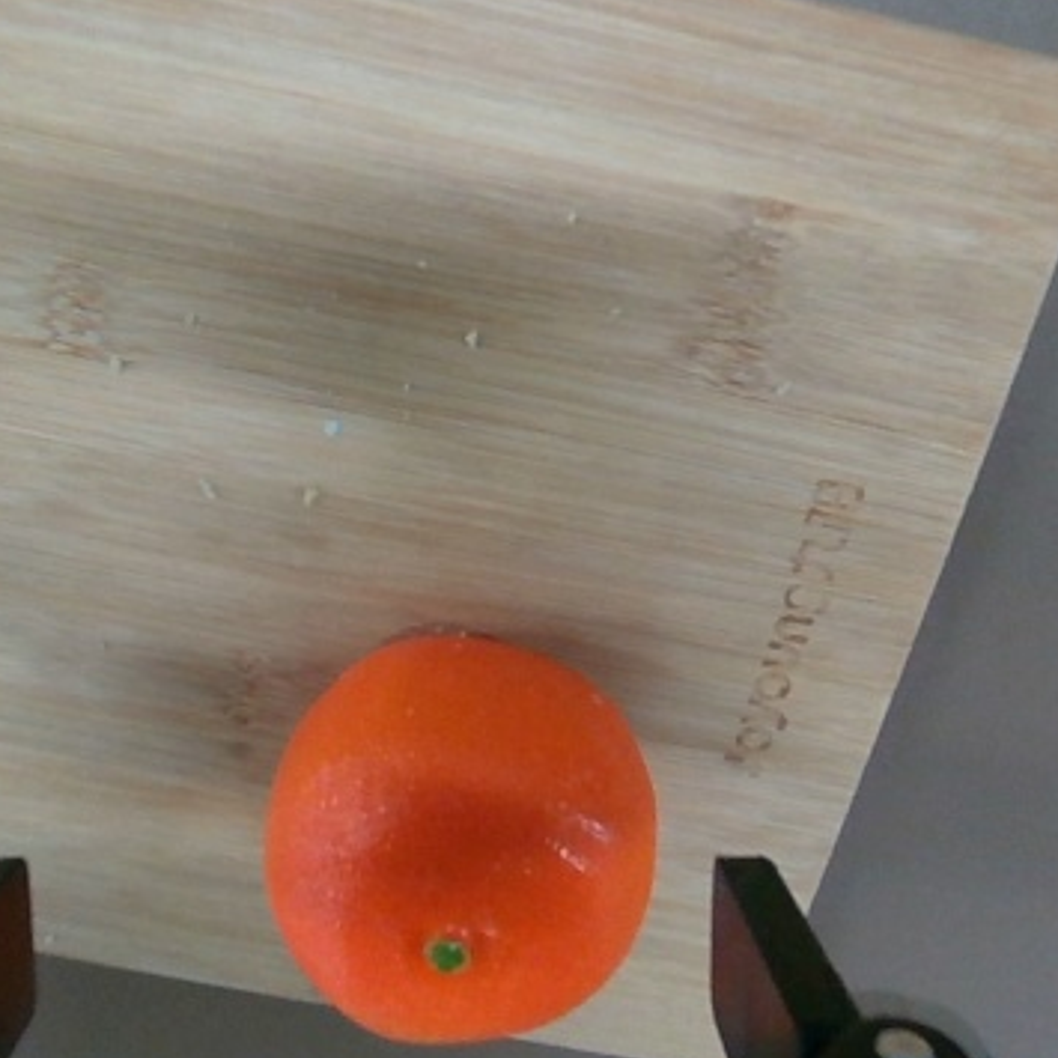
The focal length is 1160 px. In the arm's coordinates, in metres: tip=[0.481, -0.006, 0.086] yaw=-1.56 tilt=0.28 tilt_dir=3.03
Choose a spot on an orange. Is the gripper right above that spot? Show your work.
Orange: at (460, 812)
Spot straight below the gripper: (397, 708)
Gap right in the picture ≈ 0.011 m
Gap up in the picture ≈ -0.011 m
Picture right, in the arm's axes = (cos(yaw), sin(yaw)) = (cos(-1.56), sin(-1.56)) = (0.011, -1.000)
Picture up, in the arm's axes = (-sin(yaw), cos(yaw)) = (1.000, 0.011)
Move = gap right × picture right + gap up × picture up = 0.011 × (0.011, -1.000) + (-0.011) × (1.000, 0.011) = (-0.011, -0.011) m
New position = tip + move = (0.481, -0.006) + (-0.011, -0.011) = (0.470, -0.017) m
Length of the move = √((-0.011)² + (-0.011)²) = 0.016 m
Lined up (within 0.02 m)? 0.016 < 0.02, so yes
